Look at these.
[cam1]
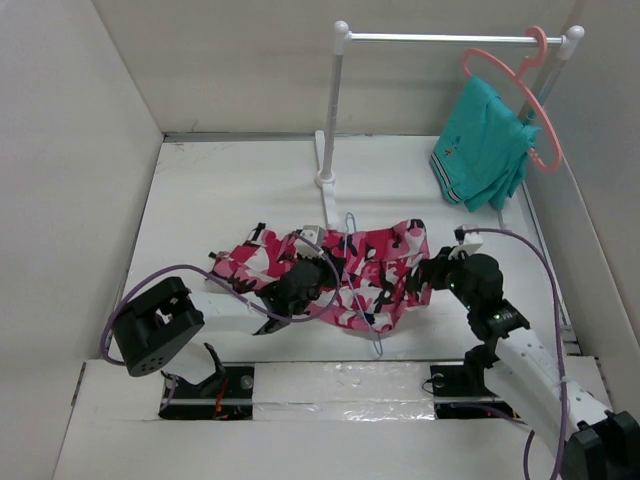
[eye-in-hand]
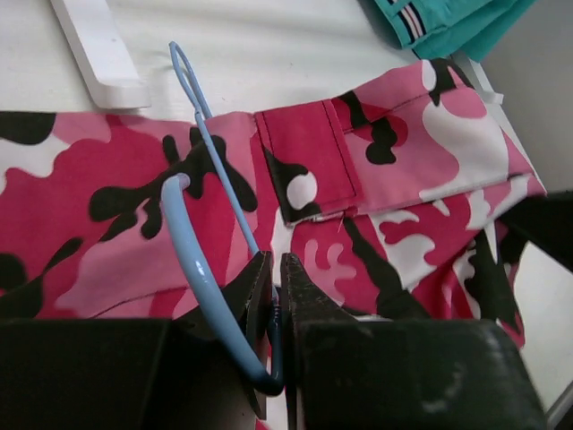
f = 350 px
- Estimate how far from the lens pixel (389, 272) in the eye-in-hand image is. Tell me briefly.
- Roughly 22.9 cm from the viewpoint.
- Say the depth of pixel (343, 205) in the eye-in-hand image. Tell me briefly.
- Close to 24.1 cm.
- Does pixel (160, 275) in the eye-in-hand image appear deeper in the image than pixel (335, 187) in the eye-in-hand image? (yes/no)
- No
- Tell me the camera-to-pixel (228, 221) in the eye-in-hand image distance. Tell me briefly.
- 21.2 cm.
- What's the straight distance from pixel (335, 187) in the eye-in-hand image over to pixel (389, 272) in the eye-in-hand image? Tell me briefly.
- About 6.8 cm, straight-line.
